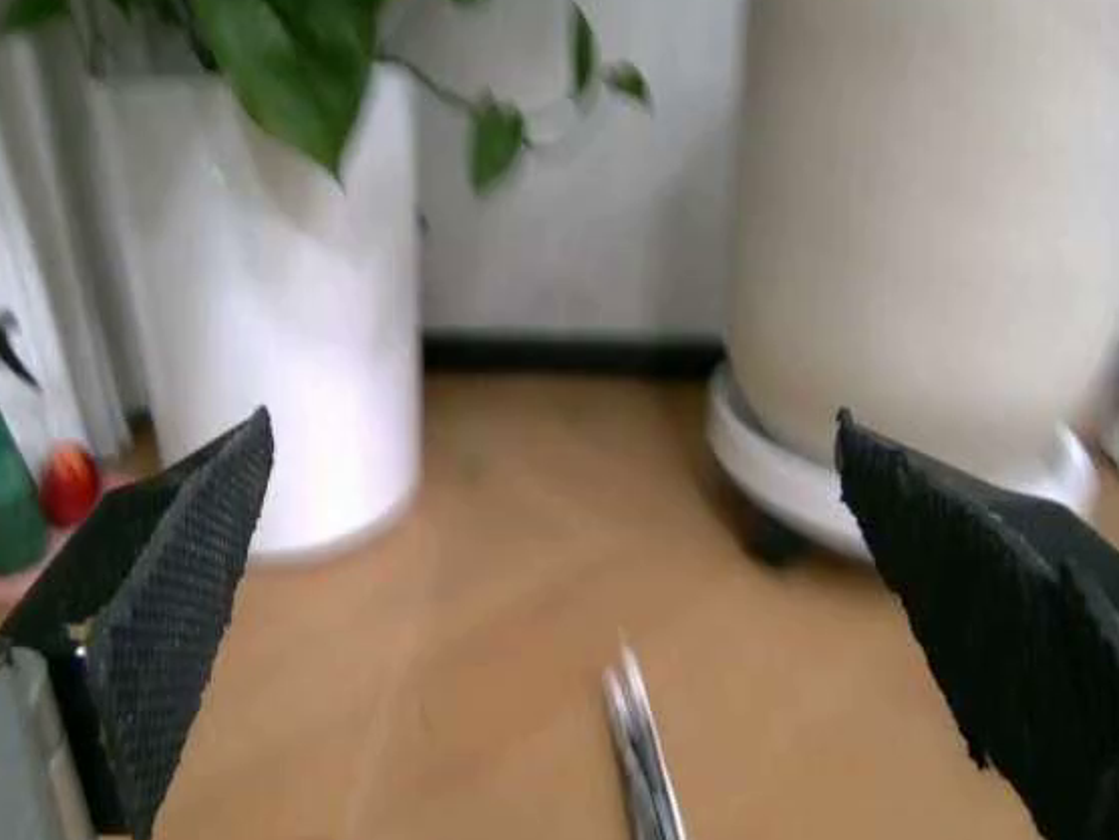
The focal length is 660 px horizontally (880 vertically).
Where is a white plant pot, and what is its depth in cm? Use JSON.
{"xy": [272, 274], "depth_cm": 69.2}
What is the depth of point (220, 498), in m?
0.100
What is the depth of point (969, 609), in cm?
9.0
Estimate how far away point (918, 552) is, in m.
0.100
